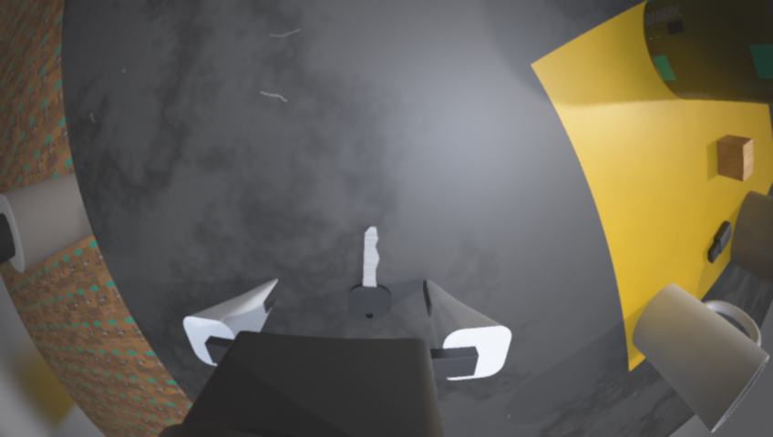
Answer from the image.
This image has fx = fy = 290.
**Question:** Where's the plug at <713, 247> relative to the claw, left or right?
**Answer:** Right.

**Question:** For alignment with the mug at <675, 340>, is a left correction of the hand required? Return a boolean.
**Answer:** False

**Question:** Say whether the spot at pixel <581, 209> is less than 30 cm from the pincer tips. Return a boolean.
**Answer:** True

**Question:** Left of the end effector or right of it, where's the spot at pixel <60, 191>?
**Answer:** Left.

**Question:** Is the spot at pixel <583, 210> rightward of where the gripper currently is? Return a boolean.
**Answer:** True

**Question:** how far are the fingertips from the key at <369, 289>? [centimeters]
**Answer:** 1.0 cm.

